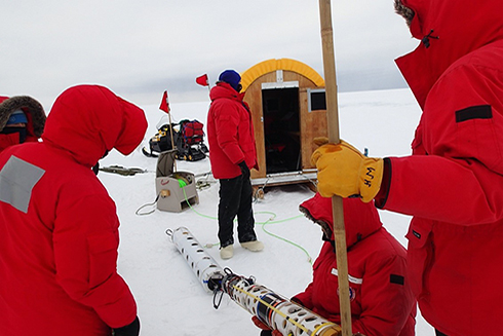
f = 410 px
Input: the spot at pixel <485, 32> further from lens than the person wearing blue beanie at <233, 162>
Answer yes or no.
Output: no
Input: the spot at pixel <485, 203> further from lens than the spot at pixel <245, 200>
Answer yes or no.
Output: no
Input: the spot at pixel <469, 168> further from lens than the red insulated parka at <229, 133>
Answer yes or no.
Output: no
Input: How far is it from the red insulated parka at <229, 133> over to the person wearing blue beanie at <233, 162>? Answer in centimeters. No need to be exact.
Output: 28 centimetres
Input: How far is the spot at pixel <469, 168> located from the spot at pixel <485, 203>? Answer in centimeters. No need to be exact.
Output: 15 centimetres
